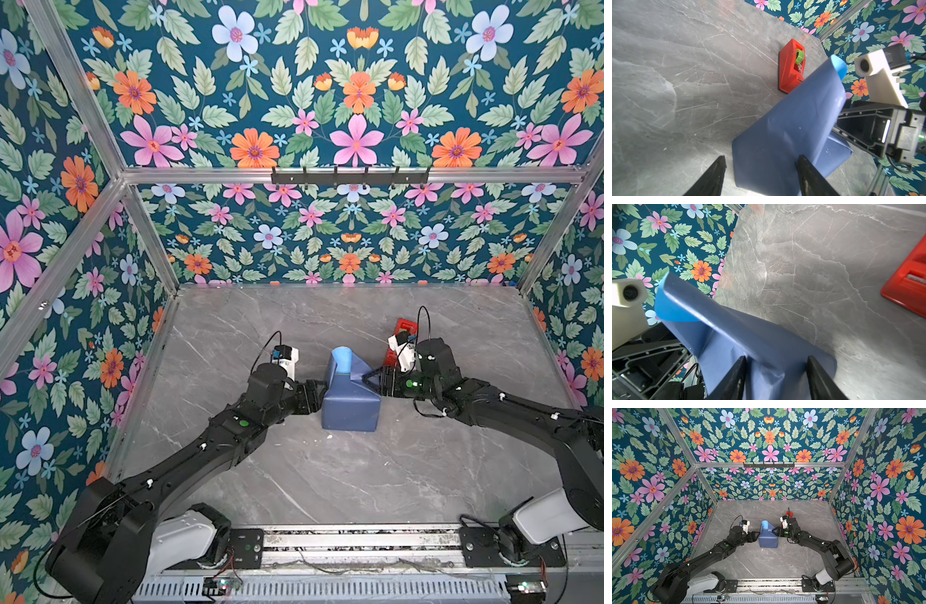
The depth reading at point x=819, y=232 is 22.5 cm.
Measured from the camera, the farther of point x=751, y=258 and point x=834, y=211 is point x=751, y=258.
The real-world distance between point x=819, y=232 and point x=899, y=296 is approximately 17.3 cm.
